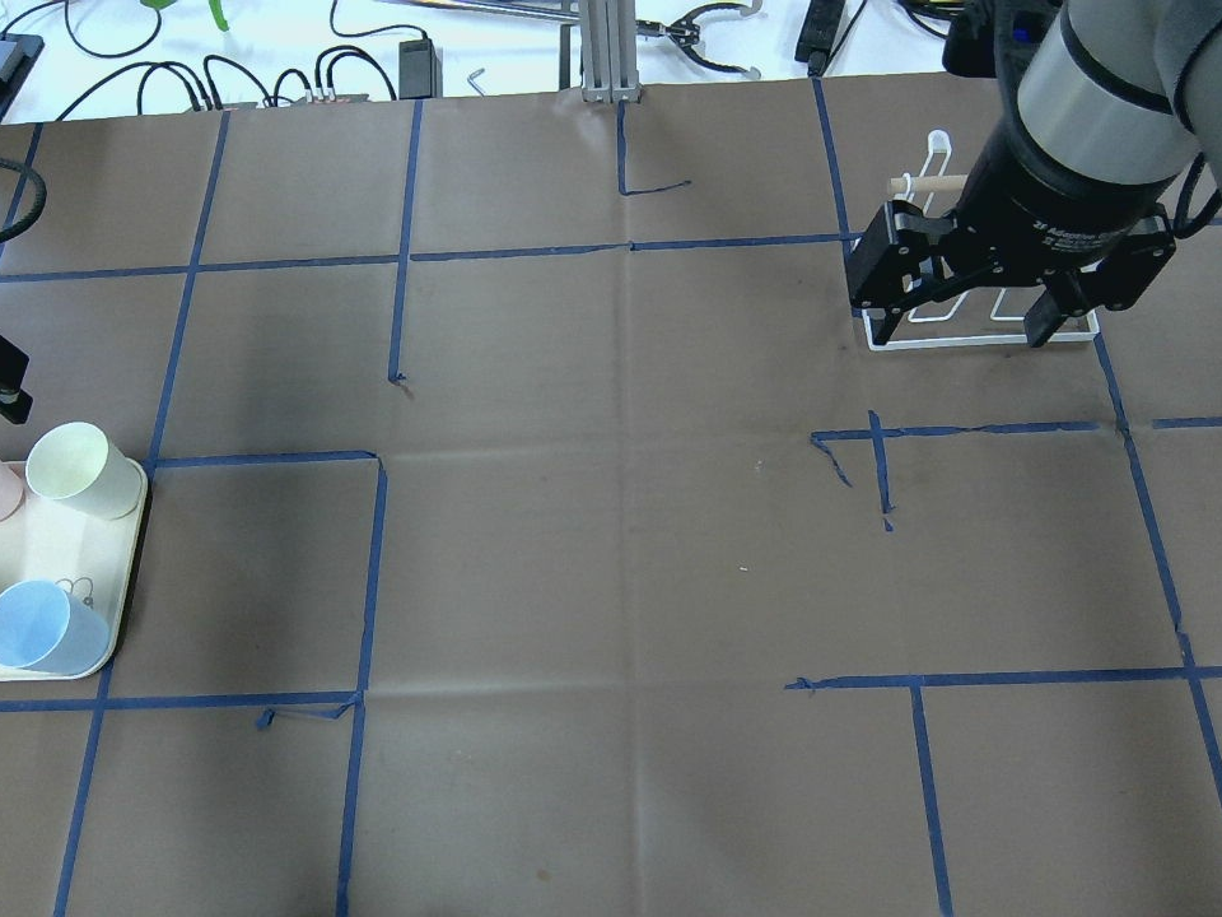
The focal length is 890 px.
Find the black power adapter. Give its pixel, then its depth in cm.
(420, 61), 121.6 cm
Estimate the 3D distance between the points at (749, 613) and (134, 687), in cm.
56.4
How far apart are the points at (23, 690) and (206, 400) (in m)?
0.32
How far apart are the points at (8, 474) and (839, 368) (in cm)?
83.0
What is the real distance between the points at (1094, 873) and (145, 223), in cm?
115.5
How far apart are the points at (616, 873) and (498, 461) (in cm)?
38.7
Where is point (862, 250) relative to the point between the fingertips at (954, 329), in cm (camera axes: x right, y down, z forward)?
-7.6, -3.0, -7.5
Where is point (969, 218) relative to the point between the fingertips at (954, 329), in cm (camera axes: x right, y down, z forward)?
-3.6, -3.6, -11.1
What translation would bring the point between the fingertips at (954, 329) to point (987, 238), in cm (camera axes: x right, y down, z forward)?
-3.0, -2.5, -11.7
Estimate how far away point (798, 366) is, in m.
0.91
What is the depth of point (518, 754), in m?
0.77
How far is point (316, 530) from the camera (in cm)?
86.8
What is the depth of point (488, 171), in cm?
103.8
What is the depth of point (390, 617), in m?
0.82
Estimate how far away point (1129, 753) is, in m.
0.74
